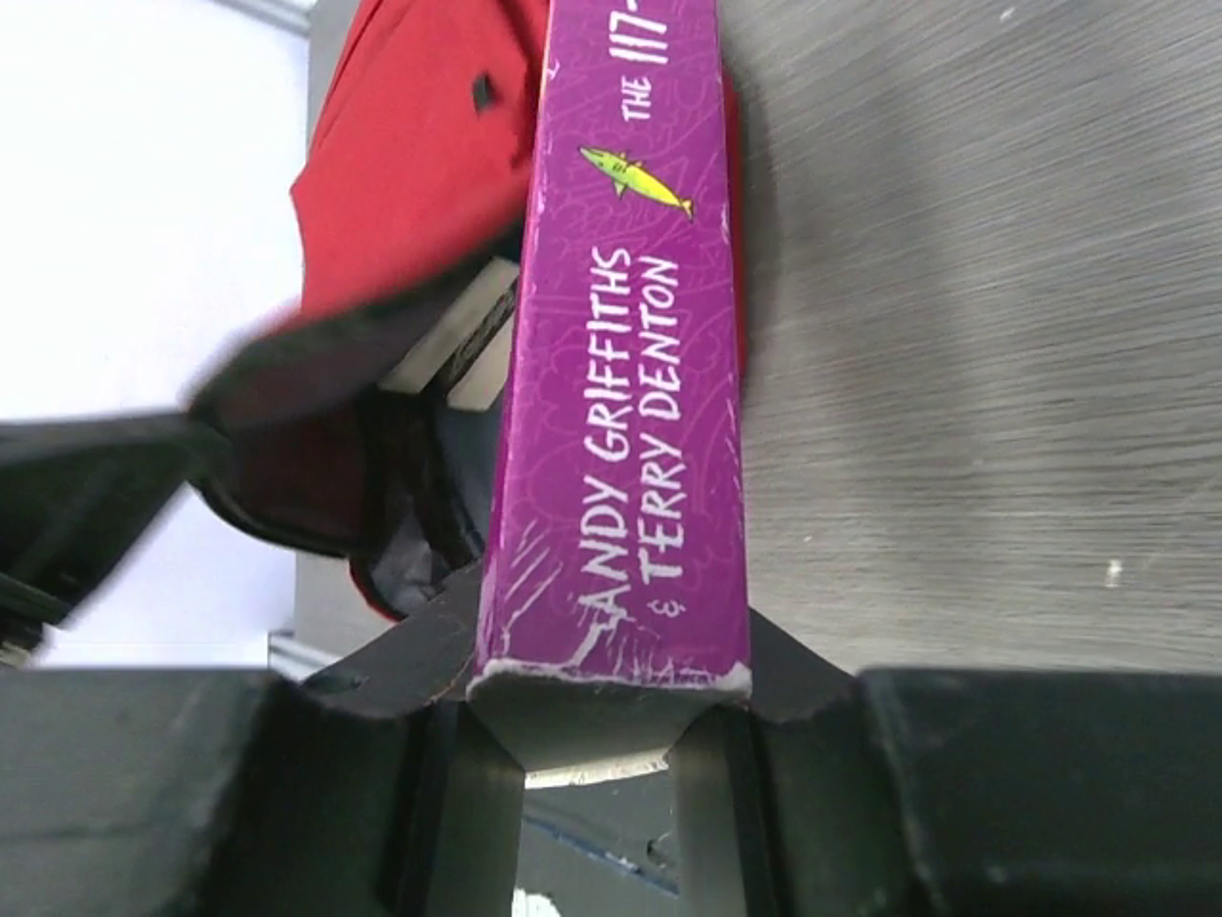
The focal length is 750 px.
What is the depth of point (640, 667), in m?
0.061
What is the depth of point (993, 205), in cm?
25.7
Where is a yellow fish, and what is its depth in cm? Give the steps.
Pixel: (634, 180)
Edges: (581, 152), (692, 214)
Size in the image = sqrt((692 - 581)^2 + (214 - 152)^2) = 127 px
Real size ≈ 1.5 cm
Distance = focal length * real size / size in the image = 750 * 1.5 / 127 = 8.9 cm
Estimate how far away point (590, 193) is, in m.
0.085
